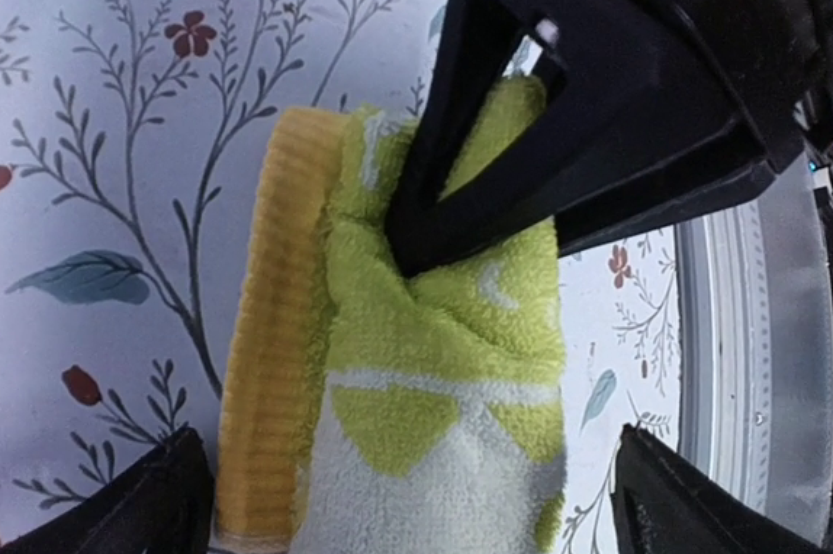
(1) does the bright yellow-green terry towel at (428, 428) fall within 0.03 metres of gripper tips
Answer yes or no.
Solution: yes
